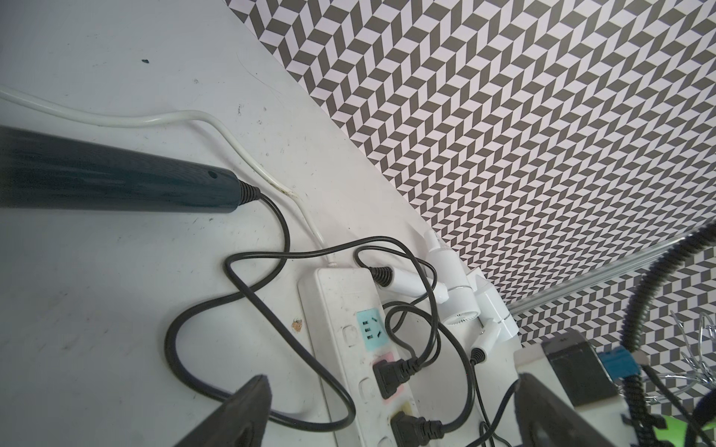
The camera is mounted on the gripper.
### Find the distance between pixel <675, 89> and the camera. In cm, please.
I'd estimate 46.8 cm.

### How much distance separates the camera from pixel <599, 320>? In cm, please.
I'd estimate 82.7 cm.

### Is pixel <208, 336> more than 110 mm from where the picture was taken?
Yes.

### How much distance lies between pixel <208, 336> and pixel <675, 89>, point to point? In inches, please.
Looks like 31.7 in.

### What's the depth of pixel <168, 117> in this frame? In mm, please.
212 mm, roughly.

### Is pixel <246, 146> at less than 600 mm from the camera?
Yes.

